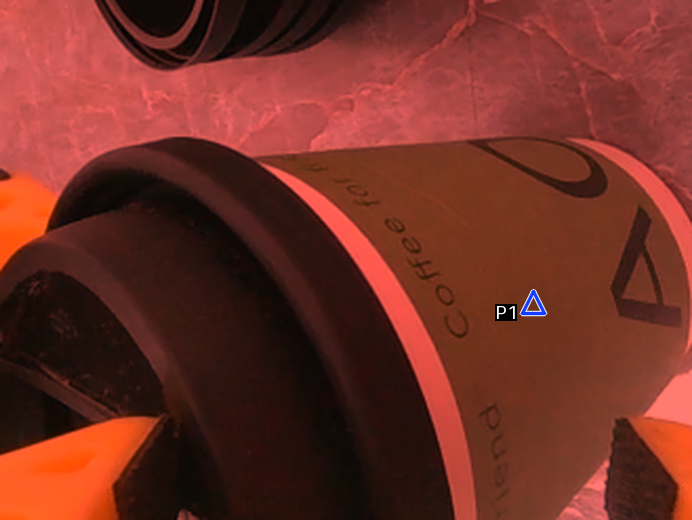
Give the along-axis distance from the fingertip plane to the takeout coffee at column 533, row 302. Around 2.5 cm forward.
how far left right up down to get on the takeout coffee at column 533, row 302 Approximately 1.9 cm right and 0.3 cm up.
